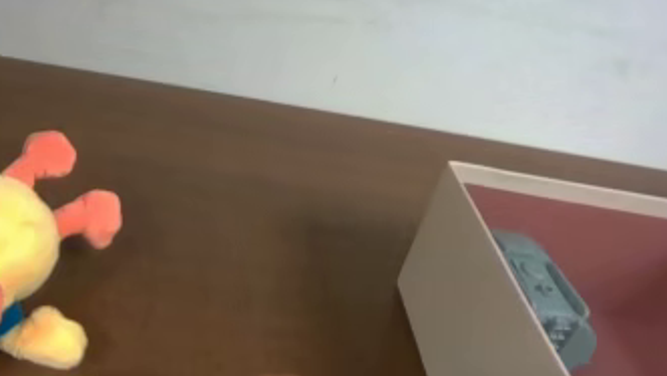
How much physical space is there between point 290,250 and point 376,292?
0.202 ft

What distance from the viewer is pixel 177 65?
600 millimetres

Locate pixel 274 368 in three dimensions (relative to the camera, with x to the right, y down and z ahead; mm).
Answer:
(-32, 94, 336)

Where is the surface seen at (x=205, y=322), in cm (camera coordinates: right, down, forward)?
(-7.0, 7.4, 35.0)

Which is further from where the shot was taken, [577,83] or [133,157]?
[577,83]

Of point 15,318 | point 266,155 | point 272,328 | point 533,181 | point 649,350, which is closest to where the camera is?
point 15,318

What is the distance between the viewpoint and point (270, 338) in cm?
35.5

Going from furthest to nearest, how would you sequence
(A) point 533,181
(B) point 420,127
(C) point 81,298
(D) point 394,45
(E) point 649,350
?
(B) point 420,127
(D) point 394,45
(E) point 649,350
(A) point 533,181
(C) point 81,298

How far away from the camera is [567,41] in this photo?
0.655 meters

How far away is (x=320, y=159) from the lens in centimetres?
55.2

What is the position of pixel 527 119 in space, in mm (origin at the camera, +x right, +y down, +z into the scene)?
(190, -68, 693)

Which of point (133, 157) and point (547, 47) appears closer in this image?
point (133, 157)

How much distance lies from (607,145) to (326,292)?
44.1 centimetres

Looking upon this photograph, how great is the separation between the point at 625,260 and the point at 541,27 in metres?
0.283

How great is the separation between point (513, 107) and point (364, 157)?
0.190 meters

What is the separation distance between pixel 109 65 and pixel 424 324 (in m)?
0.383

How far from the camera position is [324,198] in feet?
1.643

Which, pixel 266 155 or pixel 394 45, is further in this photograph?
pixel 394 45

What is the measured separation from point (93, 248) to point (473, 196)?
226 millimetres

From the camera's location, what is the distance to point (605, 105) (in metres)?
0.699

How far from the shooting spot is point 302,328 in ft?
1.211

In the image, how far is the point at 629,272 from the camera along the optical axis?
0.444 metres

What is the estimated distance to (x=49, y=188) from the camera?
0.411 m
